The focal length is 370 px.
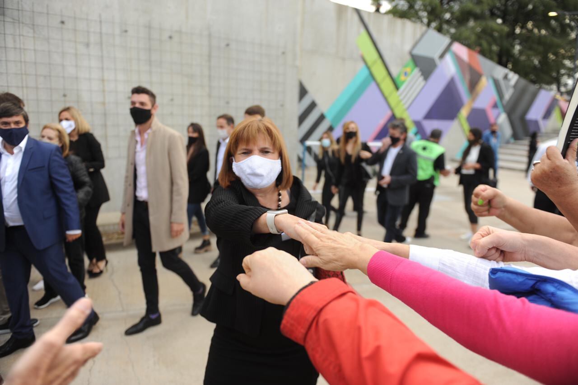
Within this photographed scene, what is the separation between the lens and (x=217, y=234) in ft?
5.34

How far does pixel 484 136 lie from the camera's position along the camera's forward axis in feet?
23.0

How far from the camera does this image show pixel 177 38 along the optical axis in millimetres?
5039

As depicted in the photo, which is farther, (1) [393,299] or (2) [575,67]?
(2) [575,67]

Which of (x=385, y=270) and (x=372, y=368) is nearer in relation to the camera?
(x=372, y=368)

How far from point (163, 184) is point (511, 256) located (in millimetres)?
2416

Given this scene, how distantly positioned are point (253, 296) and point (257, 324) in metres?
0.12

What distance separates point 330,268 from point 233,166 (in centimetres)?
84

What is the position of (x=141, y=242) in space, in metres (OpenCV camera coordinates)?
(-1.20, 0.40, 3.02)

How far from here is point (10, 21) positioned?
382cm

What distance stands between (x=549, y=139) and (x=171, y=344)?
715 inches

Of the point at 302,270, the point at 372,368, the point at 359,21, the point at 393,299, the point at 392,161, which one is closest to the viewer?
the point at 372,368

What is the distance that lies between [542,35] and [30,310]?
11.8 meters

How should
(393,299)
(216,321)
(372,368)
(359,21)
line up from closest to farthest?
(372,368) → (216,321) → (393,299) → (359,21)

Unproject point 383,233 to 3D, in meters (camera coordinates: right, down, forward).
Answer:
(1.46, 0.63, 5.77)

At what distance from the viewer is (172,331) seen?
3016 millimetres

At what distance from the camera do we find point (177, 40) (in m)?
5.04

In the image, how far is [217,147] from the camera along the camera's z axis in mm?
4566

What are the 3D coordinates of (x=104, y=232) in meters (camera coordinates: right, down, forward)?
(-2.38, 0.52, 4.81)

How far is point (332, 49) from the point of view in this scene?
9.25 meters

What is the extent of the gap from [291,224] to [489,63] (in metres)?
15.5

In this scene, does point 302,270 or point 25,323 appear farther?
point 25,323

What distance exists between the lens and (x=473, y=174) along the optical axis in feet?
17.7
